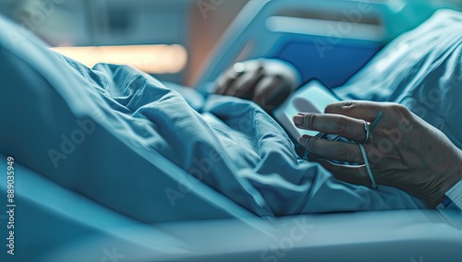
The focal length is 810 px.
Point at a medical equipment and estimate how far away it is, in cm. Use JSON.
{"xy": [305, 104], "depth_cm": 88.6}
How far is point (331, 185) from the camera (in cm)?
75.4
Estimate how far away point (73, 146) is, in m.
0.696
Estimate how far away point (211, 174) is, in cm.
73.0
